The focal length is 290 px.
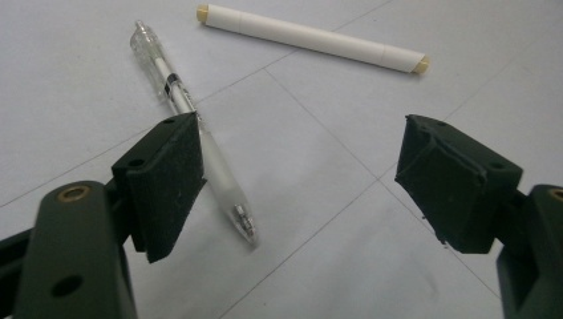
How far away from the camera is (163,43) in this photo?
0.176m

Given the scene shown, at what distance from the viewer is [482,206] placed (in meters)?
0.073

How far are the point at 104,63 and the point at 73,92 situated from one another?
0.025m

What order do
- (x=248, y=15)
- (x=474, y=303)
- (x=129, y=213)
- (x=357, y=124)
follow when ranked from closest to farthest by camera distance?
1. (x=129, y=213)
2. (x=474, y=303)
3. (x=357, y=124)
4. (x=248, y=15)

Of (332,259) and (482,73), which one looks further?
(482,73)

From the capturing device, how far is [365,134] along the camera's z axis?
0.153 m

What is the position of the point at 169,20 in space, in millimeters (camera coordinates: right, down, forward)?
(-72, -90, 185)

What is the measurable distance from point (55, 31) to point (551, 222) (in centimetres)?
24.1

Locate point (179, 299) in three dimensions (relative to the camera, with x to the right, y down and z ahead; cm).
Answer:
(-3.8, 5.4, 10.9)

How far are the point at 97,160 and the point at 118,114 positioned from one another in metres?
0.027

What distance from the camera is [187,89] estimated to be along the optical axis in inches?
6.28

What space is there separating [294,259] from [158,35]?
15.6 cm

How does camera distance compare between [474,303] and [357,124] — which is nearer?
[474,303]

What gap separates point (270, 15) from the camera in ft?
0.637

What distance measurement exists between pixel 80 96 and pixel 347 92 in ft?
0.478

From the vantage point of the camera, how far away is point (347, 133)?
15.3 cm

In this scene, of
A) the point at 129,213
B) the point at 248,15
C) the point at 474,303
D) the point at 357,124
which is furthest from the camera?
the point at 248,15

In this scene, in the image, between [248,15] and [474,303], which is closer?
[474,303]

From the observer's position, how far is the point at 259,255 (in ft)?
0.393

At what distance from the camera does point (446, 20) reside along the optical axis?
0.205 metres

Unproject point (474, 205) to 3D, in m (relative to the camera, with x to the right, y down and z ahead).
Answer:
(0.050, 0.012, 0.073)

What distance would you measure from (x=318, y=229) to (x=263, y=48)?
116 mm

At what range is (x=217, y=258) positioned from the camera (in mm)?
118
